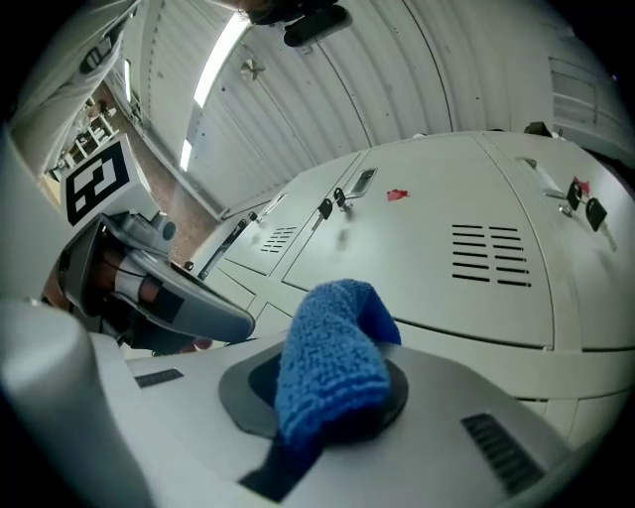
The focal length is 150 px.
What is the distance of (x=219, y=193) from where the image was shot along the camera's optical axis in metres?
3.125

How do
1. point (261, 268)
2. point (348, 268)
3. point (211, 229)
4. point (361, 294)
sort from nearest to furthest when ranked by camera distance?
1. point (361, 294)
2. point (348, 268)
3. point (261, 268)
4. point (211, 229)

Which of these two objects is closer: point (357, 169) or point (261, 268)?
point (261, 268)

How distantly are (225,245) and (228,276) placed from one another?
346.4 centimetres

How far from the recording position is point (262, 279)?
0.214 meters

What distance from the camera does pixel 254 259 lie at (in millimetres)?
270

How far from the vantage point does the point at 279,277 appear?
7.74 inches

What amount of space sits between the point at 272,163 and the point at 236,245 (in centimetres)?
202.4

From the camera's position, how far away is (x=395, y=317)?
98mm

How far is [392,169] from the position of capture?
9.39 inches

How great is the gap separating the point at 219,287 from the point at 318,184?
0.336 m

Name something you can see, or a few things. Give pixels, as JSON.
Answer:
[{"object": "cloth", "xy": [332, 358]}]

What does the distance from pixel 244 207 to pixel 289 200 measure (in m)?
2.985

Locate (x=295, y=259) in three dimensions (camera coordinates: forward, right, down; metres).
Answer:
(0.205, -0.033, 0.009)

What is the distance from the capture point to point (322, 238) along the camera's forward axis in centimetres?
20.3

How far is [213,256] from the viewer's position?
9.917 ft

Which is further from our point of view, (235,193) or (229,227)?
(229,227)

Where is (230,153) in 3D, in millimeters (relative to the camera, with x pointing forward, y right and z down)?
(1967, -1437, -1627)
